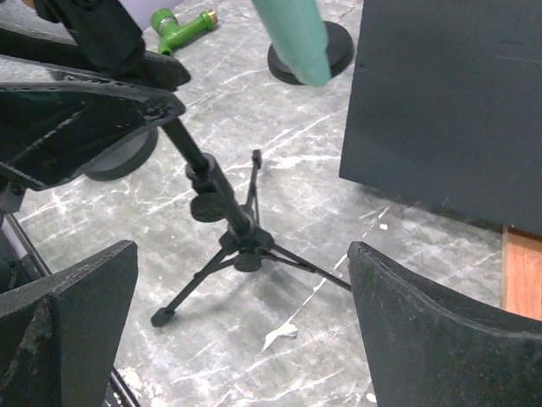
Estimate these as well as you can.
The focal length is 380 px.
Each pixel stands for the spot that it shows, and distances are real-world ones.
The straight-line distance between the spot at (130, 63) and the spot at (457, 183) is 253 millimeters.
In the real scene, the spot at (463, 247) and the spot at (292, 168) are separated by 178 millimeters, point to point.
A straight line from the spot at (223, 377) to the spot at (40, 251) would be 262 millimeters long.
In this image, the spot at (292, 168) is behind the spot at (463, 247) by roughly 80 millimeters.
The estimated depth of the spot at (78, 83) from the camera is 141 millimeters.
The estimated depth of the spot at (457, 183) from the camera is 298 millimeters.
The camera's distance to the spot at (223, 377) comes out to 308 millimeters.
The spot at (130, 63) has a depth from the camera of 151 millimeters.
